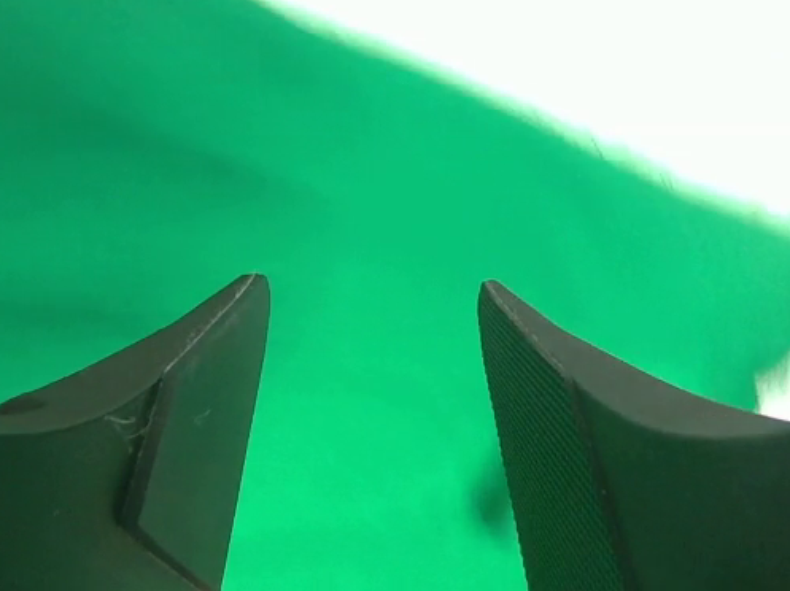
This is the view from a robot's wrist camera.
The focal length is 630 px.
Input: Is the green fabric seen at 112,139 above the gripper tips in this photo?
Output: Yes.
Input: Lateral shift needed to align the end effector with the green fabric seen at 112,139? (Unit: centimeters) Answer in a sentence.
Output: The lateral move that lines the hand up with the green fabric seen at 112,139 is 7.9cm to the left.
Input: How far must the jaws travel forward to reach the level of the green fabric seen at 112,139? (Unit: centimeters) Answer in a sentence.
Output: Measured along the approach axis, the fingertips are short of the green fabric seen at 112,139 by 5.8cm.
